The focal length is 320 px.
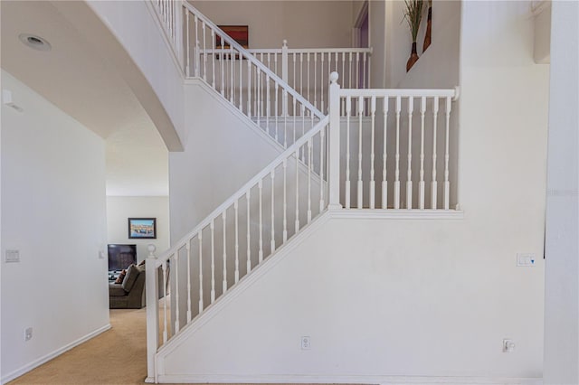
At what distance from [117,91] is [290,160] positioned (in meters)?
1.84

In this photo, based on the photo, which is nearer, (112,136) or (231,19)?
(112,136)

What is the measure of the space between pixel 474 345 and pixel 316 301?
51.8 inches

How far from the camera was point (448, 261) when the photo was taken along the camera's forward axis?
258 cm

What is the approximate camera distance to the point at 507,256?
8.47 feet

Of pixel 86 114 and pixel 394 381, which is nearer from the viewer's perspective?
pixel 394 381

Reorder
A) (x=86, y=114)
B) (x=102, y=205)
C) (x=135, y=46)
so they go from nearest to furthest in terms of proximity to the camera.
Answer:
1. (x=135, y=46)
2. (x=86, y=114)
3. (x=102, y=205)

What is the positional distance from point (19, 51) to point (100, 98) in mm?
742

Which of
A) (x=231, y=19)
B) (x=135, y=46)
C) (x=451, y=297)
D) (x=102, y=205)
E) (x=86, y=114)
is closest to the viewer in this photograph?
(x=135, y=46)

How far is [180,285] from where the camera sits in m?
3.58

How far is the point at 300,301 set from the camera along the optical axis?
2596 mm

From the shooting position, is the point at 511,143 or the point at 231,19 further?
the point at 231,19

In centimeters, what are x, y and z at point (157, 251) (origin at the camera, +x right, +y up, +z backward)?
(-332, -149, -816)

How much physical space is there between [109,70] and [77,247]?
209 centimetres

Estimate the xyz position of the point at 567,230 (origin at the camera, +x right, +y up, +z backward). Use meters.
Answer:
(0.59, -0.08, -0.68)

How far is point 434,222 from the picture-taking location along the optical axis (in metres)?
2.58

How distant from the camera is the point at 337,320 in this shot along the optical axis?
8.50 feet

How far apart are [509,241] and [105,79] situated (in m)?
3.63

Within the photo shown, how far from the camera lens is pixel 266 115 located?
4340 mm

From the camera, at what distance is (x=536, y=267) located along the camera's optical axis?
257 cm

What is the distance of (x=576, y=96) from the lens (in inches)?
26.4

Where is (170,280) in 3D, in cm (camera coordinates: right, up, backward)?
(-116, -86, -315)

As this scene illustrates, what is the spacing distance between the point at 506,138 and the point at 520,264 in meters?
1.01
